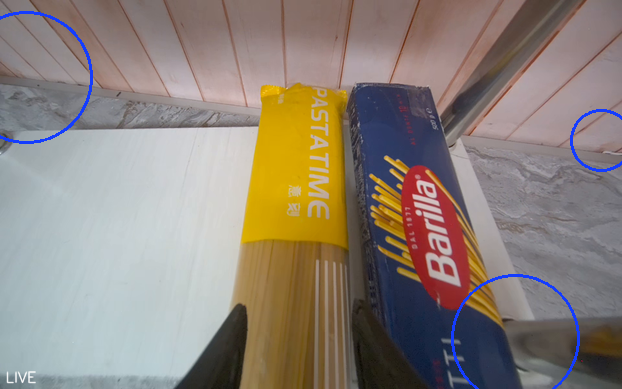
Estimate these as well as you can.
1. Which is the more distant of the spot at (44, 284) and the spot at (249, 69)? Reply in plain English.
Looks like the spot at (249, 69).
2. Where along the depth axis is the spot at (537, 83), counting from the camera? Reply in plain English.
That's 25.2 cm.
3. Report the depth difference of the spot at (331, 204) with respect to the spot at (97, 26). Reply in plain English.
Approximately -14.3 cm.
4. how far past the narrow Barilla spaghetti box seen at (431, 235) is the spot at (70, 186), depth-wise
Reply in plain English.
Roughly 7.3 cm.
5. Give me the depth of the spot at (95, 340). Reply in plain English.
Somewhere near 14.9 cm.
